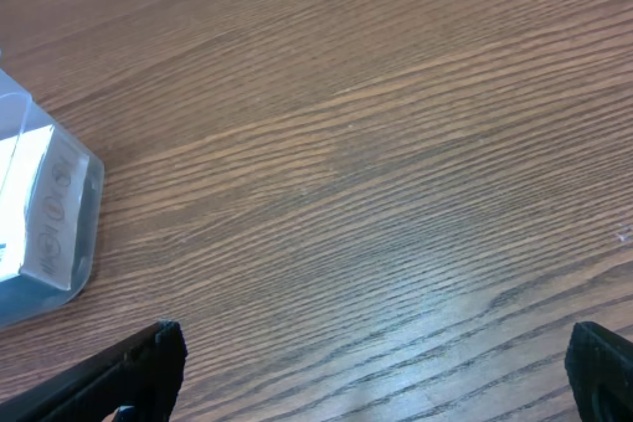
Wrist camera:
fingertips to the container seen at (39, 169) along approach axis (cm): 14.3
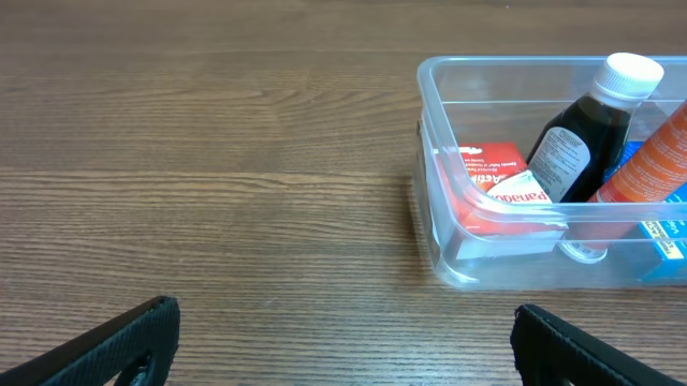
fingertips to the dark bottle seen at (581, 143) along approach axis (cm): 14.8
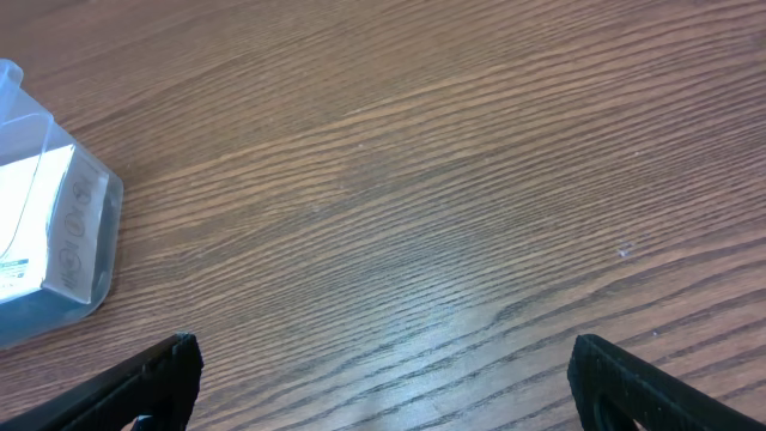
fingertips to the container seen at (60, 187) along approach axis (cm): 14.3
